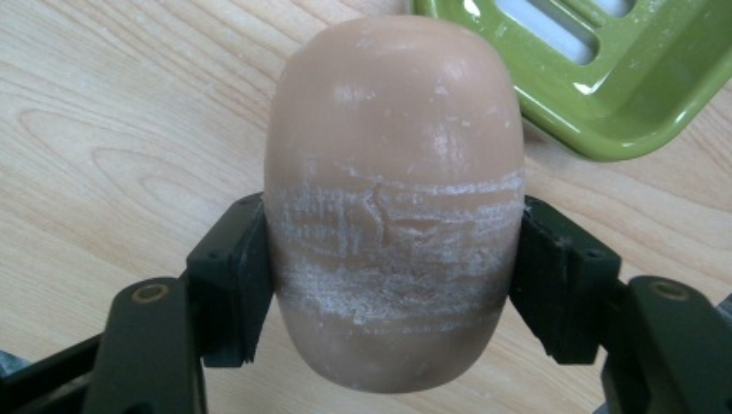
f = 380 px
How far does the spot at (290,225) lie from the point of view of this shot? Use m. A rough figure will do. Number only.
0.08
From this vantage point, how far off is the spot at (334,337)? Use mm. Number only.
79
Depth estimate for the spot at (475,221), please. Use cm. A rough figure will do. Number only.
7
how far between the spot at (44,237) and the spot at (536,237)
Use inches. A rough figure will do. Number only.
8
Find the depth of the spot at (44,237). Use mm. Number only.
169
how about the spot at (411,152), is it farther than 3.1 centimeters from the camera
yes
